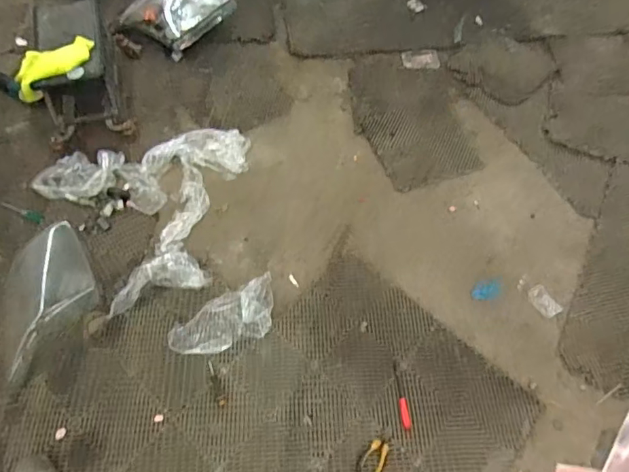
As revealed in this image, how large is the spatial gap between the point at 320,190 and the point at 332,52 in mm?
825

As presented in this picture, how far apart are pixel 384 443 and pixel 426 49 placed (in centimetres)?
184.8

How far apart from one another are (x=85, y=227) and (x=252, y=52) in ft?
3.793

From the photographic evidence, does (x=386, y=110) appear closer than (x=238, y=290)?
No

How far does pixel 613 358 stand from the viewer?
1612mm

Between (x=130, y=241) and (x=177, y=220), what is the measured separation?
0.182 meters

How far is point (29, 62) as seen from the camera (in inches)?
67.49

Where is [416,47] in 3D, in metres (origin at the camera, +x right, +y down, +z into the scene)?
(0.504, -0.935, 2.420)

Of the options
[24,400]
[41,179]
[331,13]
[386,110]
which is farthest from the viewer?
[331,13]

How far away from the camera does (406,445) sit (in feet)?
4.656

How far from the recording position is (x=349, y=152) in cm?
197.8

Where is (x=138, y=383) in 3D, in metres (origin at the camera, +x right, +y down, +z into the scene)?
(-0.539, 0.449, 1.491)

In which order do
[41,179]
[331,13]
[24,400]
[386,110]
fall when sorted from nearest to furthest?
[24,400] < [41,179] < [386,110] < [331,13]

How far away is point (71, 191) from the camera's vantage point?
5.944ft

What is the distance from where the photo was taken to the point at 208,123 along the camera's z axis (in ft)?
6.834

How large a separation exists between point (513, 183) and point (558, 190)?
0.175 m

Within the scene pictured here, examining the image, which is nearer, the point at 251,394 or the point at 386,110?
the point at 251,394

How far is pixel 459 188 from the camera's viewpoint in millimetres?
1961

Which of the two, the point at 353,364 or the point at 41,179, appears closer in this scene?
the point at 353,364

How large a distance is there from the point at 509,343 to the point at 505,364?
3.01 inches

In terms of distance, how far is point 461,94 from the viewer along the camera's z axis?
7.317ft

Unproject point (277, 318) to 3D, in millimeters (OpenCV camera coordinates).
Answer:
(-123, 275, 1627)

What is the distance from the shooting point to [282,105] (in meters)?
2.169
